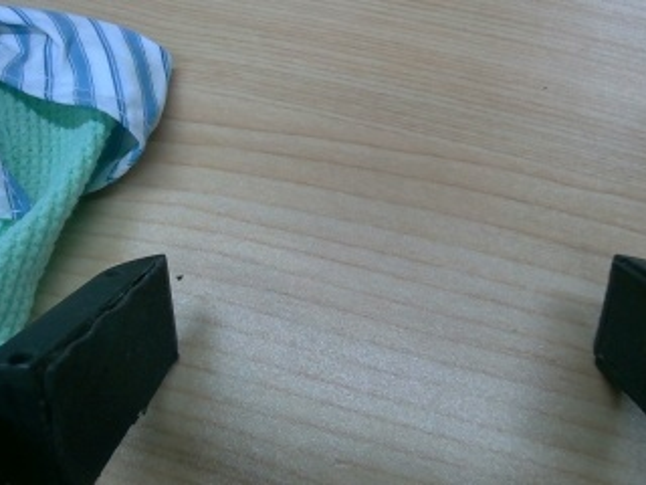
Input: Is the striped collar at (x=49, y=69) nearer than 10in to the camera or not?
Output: yes
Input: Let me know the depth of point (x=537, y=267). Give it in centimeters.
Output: 10.1cm
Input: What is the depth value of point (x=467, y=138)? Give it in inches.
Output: 4.7in
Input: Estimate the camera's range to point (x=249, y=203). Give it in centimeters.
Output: 11.3cm
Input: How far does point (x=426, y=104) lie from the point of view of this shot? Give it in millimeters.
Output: 125mm
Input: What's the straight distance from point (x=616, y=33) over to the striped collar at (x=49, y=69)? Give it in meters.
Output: 0.167m
